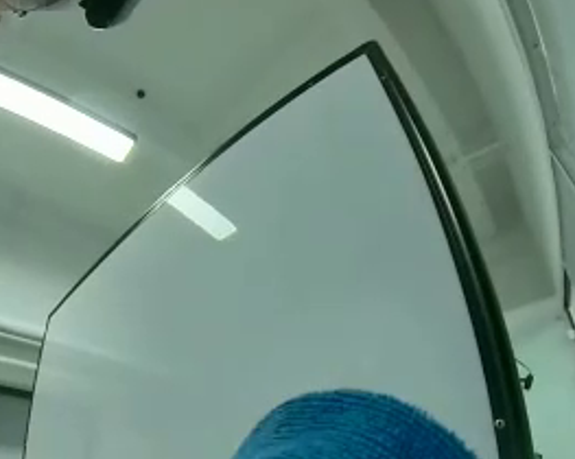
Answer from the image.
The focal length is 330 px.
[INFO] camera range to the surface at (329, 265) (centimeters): 29.8
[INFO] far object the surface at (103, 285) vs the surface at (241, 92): surface at (241, 92)
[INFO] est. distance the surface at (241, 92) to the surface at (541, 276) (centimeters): 259.8
